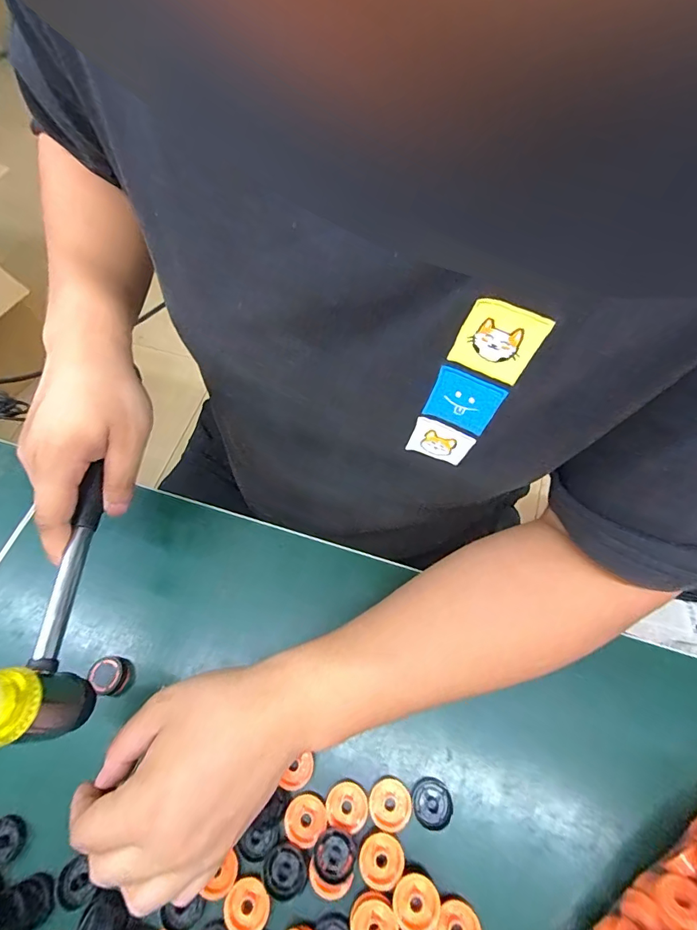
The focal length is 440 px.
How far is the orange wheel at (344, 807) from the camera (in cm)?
27.7
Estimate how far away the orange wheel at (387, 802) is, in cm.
27.6
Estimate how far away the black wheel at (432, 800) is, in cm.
27.7
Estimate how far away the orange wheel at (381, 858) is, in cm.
26.0
